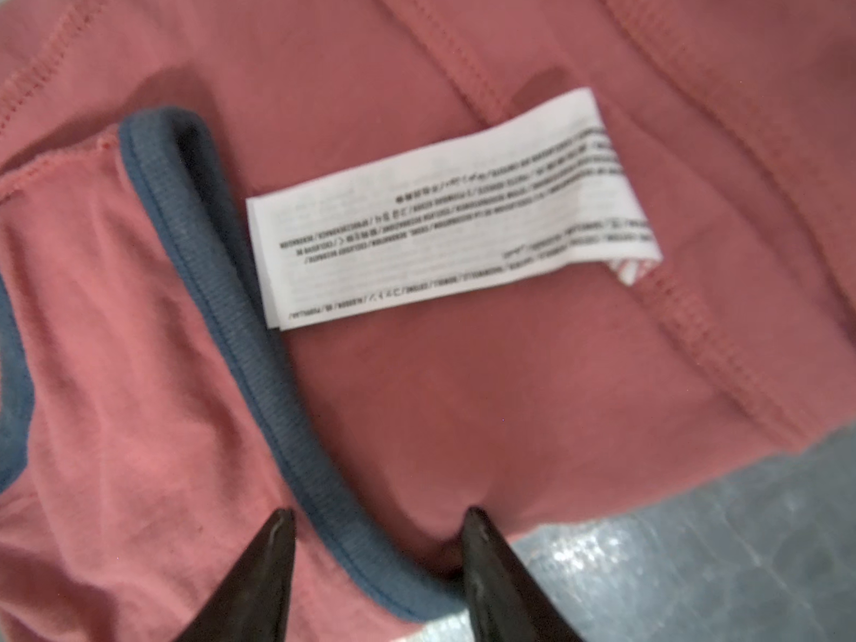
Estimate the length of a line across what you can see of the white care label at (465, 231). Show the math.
True size ≈ 8.4 cm
Edges: (262, 300), (626, 178)
Size in the image = √((626 − 262)² + (300 − 178)²) = 384 px
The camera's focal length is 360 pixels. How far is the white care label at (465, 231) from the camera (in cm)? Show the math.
Depth = focal length × true size / size in the image = 360 × 8.4 / 384 = 7.9 cm
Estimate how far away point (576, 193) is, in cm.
7.3
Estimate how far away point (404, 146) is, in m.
0.085
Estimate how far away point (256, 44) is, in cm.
9.1
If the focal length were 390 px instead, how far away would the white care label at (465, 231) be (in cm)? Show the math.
Depth = focal length × true size / size in the image = 390 × 8.4 / 384 = 8.5 cm
